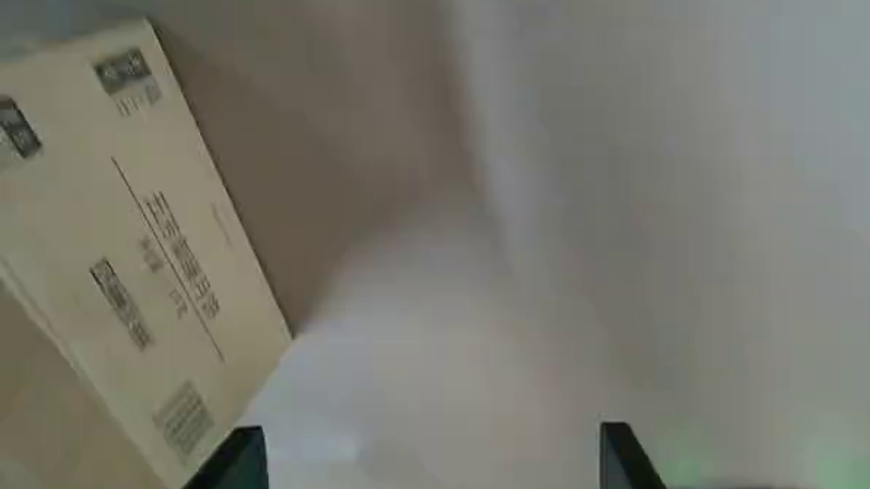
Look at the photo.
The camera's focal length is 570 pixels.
Question: How much should the claw move across and up or down to aim at the box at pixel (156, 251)?
Answer: Left 21.0 cm, up 1.1 cm.

